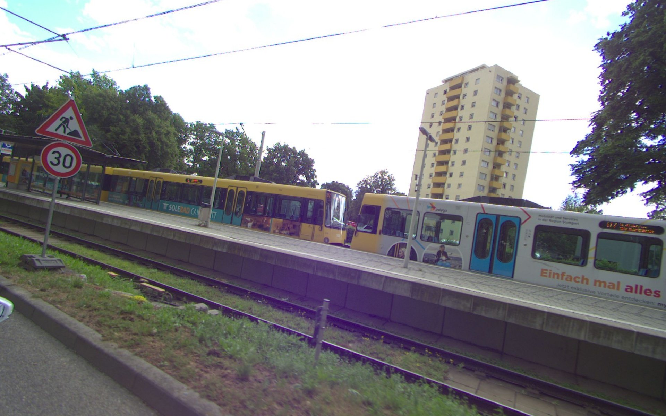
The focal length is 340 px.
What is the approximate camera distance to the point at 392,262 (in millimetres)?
11238

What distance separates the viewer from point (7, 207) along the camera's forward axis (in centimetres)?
1837

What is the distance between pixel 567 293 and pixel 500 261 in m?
2.41

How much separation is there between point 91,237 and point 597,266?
18.3 m

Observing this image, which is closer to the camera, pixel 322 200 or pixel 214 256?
pixel 214 256

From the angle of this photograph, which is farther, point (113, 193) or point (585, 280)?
point (113, 193)

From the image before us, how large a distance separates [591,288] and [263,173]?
216 ft

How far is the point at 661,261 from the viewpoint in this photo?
9.81m

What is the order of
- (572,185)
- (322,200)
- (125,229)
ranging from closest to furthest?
1. (125,229)
2. (322,200)
3. (572,185)

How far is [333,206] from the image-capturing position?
18.7 m

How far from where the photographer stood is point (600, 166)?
17256mm

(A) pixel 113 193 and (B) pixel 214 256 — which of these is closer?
(B) pixel 214 256

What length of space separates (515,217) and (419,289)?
6794 millimetres

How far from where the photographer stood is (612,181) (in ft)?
55.1

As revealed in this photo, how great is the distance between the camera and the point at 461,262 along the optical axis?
12664mm

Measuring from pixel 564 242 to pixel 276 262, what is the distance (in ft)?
30.0

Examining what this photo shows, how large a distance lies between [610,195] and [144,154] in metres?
44.0

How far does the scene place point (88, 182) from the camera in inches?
753

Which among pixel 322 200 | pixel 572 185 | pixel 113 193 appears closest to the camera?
pixel 322 200

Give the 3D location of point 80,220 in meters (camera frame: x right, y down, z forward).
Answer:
(-11.11, 0.12, 14.99)

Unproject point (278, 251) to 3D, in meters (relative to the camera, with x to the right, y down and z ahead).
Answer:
(-1.48, 0.87, 8.98)

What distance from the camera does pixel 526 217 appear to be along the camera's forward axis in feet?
38.5

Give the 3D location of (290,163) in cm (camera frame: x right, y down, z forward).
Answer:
(-841, -994, 6595)
